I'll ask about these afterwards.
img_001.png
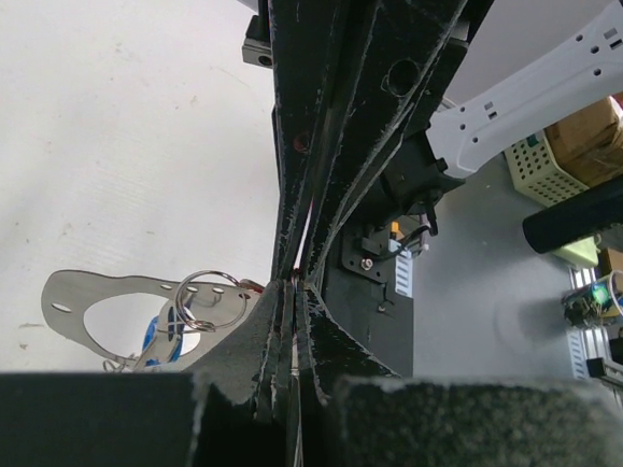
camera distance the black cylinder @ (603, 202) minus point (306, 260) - 56.2 cm
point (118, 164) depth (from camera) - 44.5 cm
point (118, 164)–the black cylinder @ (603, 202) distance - 68.3 cm
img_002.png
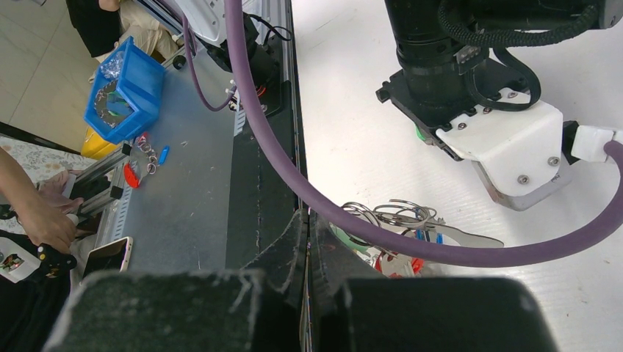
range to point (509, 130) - 18.8 cm
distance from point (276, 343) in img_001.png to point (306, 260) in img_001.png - 5.9 cm
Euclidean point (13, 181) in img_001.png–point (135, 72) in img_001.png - 18.2 cm
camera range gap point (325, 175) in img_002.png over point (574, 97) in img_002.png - 13.3 cm
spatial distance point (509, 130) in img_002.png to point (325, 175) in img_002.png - 26.1 cm
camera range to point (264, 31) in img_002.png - 67.3 cm
